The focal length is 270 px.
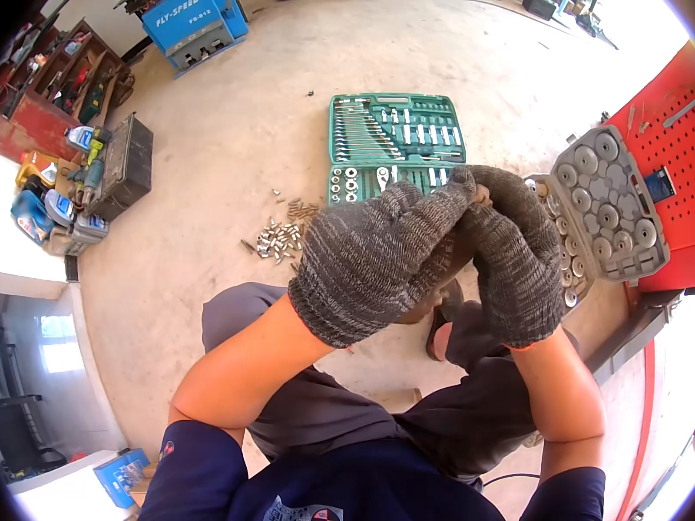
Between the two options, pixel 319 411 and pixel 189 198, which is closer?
pixel 319 411

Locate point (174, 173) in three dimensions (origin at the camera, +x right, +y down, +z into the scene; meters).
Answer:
(-0.735, -0.372, 0.917)

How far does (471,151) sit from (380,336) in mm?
712

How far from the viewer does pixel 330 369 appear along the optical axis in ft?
2.526

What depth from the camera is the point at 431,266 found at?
6.83 inches

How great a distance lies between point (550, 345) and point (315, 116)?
39.10 inches

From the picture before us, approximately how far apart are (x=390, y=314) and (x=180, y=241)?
0.970 meters

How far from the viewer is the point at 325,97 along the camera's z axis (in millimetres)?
904

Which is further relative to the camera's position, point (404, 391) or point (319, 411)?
point (404, 391)

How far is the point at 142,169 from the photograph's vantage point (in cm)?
86.1

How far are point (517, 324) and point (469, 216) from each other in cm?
8.2

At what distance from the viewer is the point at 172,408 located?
0.755ft

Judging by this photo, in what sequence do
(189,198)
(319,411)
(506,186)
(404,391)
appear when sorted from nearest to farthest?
(506,186), (319,411), (404,391), (189,198)

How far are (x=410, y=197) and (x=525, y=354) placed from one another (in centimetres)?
15.9

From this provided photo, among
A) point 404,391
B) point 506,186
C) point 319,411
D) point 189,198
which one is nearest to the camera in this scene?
point 506,186

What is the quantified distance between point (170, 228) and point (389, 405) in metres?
1.022

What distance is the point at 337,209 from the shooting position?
0.182m

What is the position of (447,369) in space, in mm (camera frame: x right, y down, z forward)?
(310, 336, 737)

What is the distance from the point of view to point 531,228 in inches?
5.90

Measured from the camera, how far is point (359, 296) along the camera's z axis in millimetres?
155

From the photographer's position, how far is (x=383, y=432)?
384 mm

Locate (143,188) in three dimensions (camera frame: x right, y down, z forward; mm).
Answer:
(-886, -319, 879)
